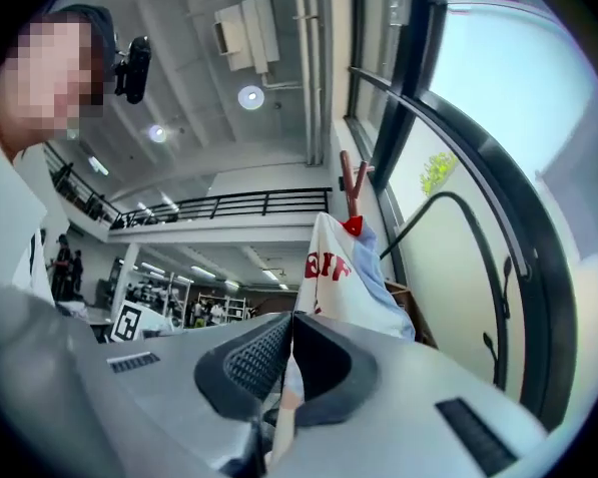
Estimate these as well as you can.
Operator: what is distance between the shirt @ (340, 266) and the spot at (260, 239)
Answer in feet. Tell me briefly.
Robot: Roughly 8.0 feet.
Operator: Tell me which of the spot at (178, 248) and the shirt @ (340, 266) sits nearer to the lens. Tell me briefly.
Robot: Should be the shirt @ (340, 266).
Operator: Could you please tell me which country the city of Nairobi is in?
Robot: Nairobi is in Kenya.
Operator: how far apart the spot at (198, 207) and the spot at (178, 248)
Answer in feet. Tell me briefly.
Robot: roughly 3.9 feet
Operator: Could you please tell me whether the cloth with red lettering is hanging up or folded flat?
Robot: Hanging up
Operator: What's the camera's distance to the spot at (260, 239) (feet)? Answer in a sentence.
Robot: It's roughly 8.5 feet from the lens.
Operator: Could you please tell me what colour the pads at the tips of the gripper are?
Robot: The pads at the tips of the gripper are black.
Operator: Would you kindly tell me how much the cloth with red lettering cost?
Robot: Sorry, I can't tell from the photo.
